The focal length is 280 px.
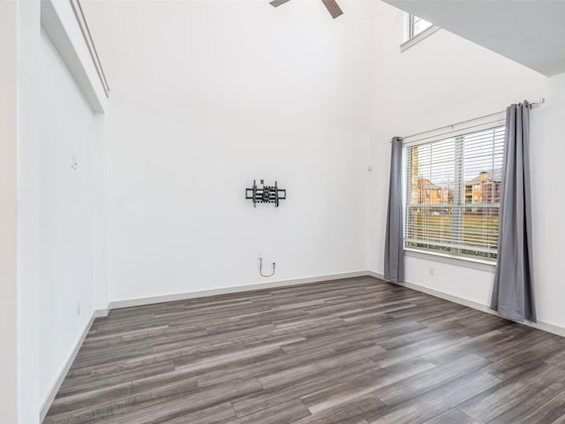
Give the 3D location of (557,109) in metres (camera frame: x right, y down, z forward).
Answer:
(2.81, -1.05, 2.81)

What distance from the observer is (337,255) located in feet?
16.5

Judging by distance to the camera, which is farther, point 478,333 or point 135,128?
point 135,128

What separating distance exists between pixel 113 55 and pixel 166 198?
5.93 feet

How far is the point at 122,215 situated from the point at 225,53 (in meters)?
2.58

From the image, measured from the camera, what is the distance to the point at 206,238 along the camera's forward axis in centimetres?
408

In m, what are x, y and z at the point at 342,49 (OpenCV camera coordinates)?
(1.01, -2.74, 4.75)

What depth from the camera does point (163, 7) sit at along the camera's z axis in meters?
3.54

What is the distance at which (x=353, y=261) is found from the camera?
5.19 m

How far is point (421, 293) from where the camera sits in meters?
4.20

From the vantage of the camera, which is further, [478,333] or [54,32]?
[478,333]

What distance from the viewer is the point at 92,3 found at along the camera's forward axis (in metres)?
3.32

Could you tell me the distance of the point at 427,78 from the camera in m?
4.17

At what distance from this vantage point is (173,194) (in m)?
3.88

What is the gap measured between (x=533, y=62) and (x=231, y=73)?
346cm

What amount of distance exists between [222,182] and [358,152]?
8.49 feet

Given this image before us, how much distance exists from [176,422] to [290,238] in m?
3.17

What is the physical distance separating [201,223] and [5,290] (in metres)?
2.90

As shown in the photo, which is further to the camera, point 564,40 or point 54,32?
point 564,40

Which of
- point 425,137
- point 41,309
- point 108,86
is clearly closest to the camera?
point 41,309

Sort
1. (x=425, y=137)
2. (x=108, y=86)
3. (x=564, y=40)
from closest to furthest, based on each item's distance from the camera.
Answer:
(x=564, y=40), (x=108, y=86), (x=425, y=137)

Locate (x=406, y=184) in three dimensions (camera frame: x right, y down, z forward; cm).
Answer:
(207, -46, 465)

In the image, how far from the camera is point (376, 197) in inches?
202
